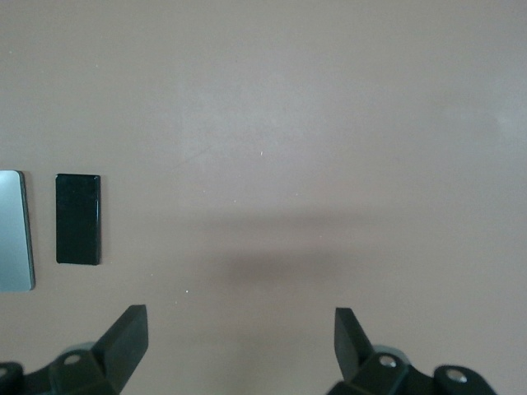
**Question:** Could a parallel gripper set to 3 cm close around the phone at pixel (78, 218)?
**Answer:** no

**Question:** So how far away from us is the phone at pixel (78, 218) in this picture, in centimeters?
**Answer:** Its depth is about 54.1 cm.

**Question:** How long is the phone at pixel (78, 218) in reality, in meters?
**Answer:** 0.154 m or so.

